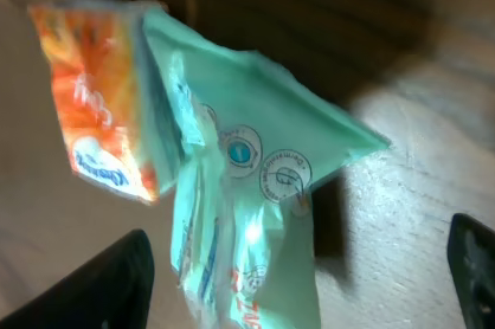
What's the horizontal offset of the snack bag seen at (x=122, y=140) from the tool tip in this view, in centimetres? 5.8 cm left.
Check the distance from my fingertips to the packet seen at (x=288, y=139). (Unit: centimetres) 2.9 cm.
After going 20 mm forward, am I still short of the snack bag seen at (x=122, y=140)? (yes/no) Yes.
